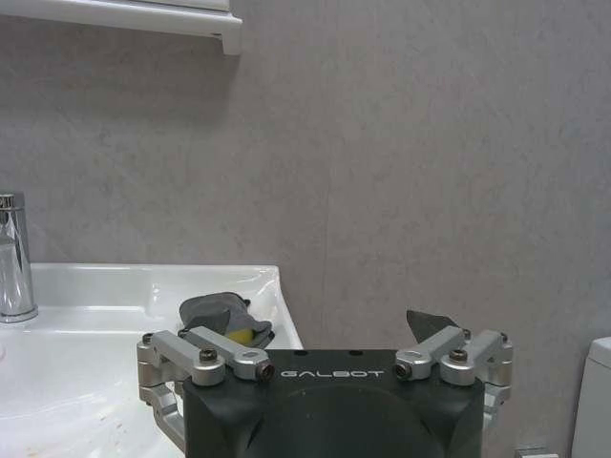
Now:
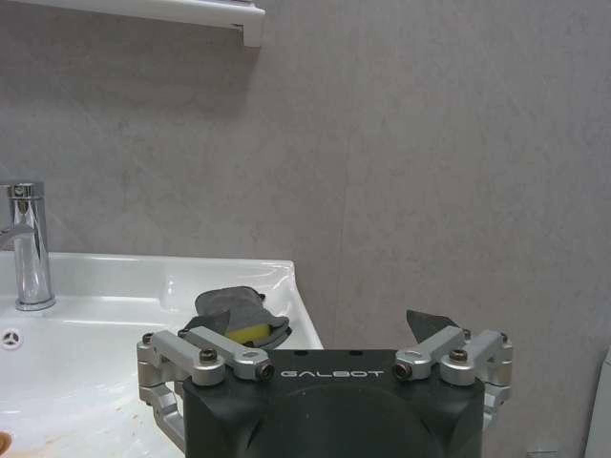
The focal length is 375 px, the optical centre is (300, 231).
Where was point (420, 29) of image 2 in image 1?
[397, 35]
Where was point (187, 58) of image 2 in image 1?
[168, 67]
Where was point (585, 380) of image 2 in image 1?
[570, 376]
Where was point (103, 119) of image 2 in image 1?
[85, 129]
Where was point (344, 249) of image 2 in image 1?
[328, 253]
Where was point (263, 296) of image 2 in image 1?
[247, 301]
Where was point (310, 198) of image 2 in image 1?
[294, 204]
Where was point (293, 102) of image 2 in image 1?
[274, 109]
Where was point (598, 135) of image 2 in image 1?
[573, 136]
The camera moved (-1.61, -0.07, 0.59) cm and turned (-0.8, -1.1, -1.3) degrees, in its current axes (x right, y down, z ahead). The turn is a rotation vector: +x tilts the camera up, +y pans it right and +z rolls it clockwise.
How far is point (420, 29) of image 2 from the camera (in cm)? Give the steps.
In image 1: (397, 35)
Lens distortion: small
Corrected for the turn = (397, 35) rotated by (0.8, 1.1, 1.3) degrees = (410, 30)
Shift in x = 410 - 420 = -10 px
Pixels from centre = 410 - 300 = 110 px
Depth = (focal length × move right - pixels from centre × move ahead) / shift = (375 × (-1.61) - 110 × 0.59) / (-10) = (-603.75 - 64.9) / (-10) = -668.65 / (-10) = 66.9 cm
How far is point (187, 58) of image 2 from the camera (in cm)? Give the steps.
In image 1: (168, 67)
Lens distortion: small
Corrected for the turn = (168, 67) rotated by (0.8, 1.1, 1.3) degrees = (179, 59)
Shift in x = 179 - 187 = -8 px, too small to triangulate
Depth ≈ 61.4 cm
